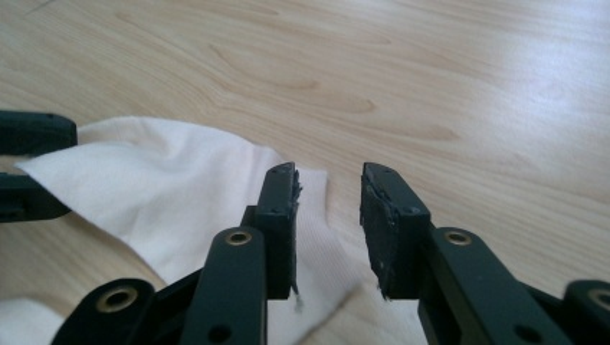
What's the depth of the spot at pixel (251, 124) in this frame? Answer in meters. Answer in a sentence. Measured from the camera, the spot at pixel (251, 124) is 0.194m away.
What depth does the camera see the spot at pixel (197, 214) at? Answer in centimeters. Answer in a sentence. The range from the camera to the spot at pixel (197, 214) is 13.9cm.
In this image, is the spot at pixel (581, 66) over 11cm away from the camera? Yes.
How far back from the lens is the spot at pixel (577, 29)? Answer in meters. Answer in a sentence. Along the camera's viewing axis, the spot at pixel (577, 29) is 0.209m out.
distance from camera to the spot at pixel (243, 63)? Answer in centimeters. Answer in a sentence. Along the camera's viewing axis, the spot at pixel (243, 63) is 22.6cm out.
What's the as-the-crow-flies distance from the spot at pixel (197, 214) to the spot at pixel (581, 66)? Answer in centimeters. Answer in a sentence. The direct distance between the spot at pixel (197, 214) and the spot at pixel (581, 66) works out to 23.9cm.
